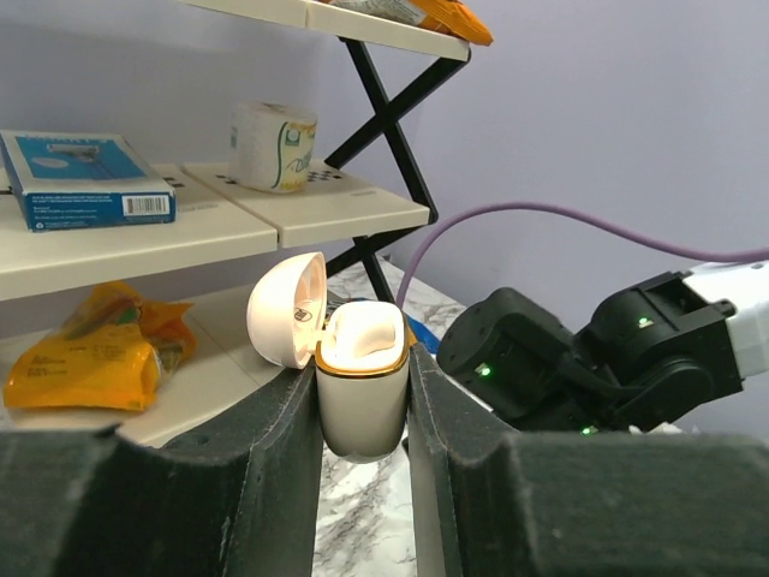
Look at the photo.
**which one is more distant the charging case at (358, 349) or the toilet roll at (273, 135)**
The toilet roll

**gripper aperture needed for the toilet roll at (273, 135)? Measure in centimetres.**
9.7 centimetres

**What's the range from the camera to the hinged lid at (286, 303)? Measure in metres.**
0.103 metres

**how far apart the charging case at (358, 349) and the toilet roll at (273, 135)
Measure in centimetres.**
50.4 centimetres

